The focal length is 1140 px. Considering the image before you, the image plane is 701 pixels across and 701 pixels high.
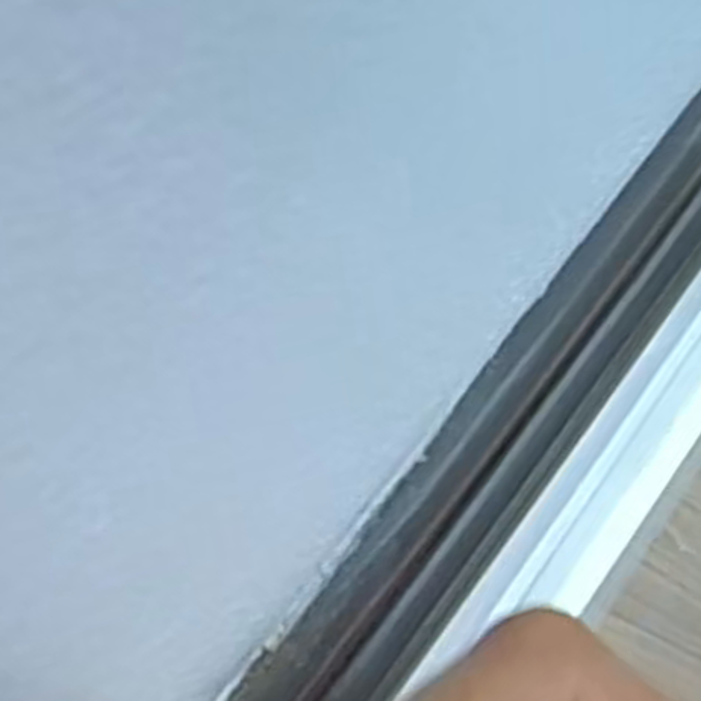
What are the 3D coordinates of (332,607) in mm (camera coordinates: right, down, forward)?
(-2, 34, 151)

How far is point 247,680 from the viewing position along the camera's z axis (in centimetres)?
14.6

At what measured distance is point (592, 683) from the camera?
0.13 m

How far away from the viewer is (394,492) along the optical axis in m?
0.16

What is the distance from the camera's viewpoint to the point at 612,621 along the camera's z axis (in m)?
0.62

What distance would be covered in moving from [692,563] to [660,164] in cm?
50.1

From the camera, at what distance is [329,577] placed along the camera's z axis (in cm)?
15.2

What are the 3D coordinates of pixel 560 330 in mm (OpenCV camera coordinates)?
(32, -3, 170)

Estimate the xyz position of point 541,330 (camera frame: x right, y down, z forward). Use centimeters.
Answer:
(2.9, -0.3, 16.8)

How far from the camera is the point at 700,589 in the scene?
626 mm

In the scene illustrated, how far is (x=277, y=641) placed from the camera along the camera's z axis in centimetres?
14.8

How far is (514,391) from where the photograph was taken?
0.542 ft

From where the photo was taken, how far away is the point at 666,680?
1.967 feet
